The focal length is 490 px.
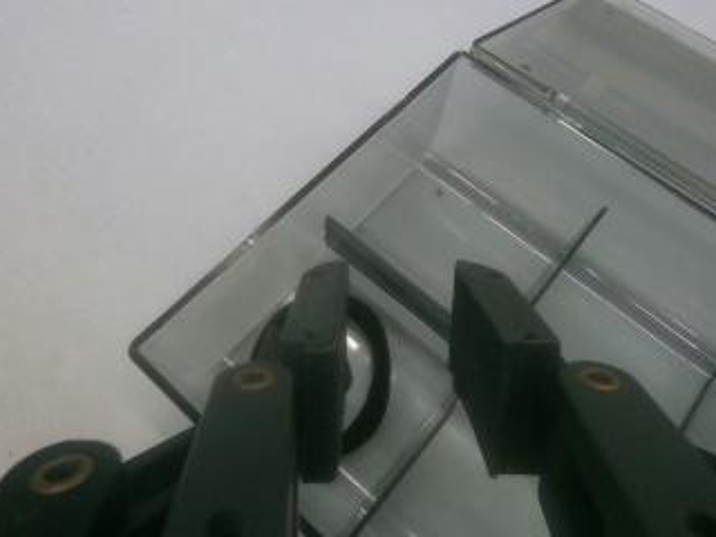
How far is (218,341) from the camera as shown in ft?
0.445

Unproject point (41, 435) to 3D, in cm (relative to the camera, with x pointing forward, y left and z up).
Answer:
(13.7, 9.0, -4.8)

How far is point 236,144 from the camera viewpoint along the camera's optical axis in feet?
0.592

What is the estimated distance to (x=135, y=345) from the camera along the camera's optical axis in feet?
0.337

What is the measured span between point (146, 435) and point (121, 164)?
9.6 centimetres

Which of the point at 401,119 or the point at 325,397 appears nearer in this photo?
the point at 325,397

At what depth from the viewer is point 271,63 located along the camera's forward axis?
0.647 feet

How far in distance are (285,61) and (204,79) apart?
0.108 feet

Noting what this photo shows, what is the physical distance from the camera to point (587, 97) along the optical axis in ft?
0.642

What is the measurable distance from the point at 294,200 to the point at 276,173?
61 millimetres

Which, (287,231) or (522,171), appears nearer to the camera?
(287,231)

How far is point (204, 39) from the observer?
201 mm

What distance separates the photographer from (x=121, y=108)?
0.607ft

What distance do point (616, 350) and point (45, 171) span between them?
203 millimetres

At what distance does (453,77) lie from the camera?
0.149 meters

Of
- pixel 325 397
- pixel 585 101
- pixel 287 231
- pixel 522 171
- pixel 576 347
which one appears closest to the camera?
pixel 325 397

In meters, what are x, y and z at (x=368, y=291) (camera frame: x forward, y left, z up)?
(0.153, -0.003, -0.007)

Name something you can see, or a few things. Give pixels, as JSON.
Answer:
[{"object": "clear box", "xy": [421, 211]}, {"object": "black ring", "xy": [377, 388]}]
